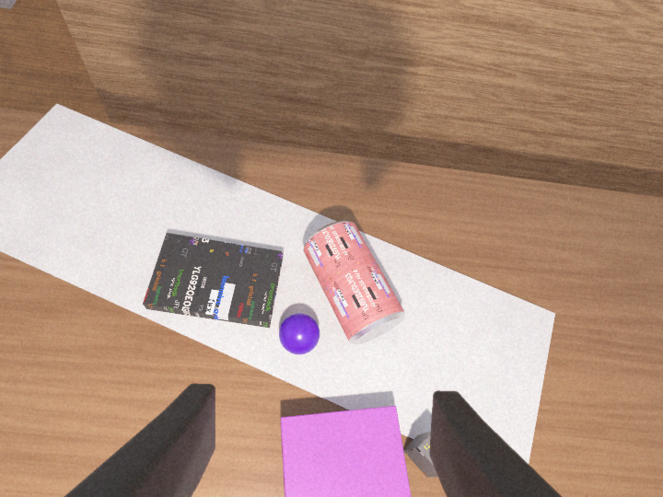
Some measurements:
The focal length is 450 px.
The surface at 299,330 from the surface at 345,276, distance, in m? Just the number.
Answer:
0.07
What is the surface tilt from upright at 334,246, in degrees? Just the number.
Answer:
73
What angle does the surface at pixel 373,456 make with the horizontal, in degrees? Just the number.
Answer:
0
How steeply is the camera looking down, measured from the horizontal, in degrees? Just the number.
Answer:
62
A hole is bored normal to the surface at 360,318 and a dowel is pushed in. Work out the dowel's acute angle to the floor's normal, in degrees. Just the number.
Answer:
38
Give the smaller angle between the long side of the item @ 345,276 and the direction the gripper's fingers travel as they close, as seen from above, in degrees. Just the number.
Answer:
63
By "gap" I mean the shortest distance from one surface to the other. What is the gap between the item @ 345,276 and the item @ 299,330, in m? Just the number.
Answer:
0.02
